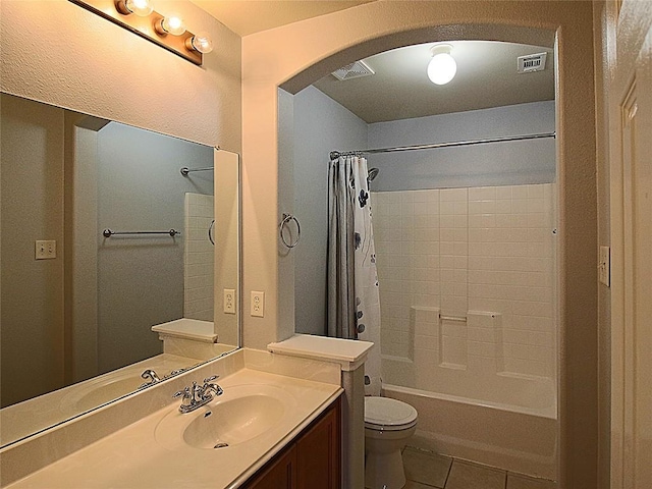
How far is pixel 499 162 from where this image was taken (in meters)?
3.29

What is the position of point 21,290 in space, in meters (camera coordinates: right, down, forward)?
(-0.84, 0.13, 1.10)

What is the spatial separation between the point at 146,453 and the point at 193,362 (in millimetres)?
503

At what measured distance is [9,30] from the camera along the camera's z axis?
3.43ft

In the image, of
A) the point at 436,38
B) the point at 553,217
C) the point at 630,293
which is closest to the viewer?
the point at 630,293

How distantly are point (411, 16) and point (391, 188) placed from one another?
2176 millimetres

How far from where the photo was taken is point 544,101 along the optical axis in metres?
3.15

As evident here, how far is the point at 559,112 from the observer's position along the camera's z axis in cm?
140

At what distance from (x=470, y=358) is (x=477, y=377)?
157 mm

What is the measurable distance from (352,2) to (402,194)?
6.93 ft

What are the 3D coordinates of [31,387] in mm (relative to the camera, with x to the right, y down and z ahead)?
(-821, 398, 1117)

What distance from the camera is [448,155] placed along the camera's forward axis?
11.4ft

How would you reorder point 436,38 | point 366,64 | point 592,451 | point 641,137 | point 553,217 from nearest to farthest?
1. point 641,137
2. point 592,451
3. point 436,38
4. point 366,64
5. point 553,217

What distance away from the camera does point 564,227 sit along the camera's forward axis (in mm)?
1390

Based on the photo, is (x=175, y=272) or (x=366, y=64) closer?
(x=175, y=272)

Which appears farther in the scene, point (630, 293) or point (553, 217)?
point (553, 217)

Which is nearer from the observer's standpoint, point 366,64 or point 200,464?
point 200,464

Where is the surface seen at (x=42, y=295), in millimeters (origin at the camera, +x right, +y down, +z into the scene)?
(-819, 149, 1159)

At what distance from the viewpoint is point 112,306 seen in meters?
1.36

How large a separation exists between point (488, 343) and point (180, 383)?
252cm

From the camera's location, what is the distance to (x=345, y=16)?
66.2 inches

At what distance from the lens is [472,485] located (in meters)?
2.38

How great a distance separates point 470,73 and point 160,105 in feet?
6.71
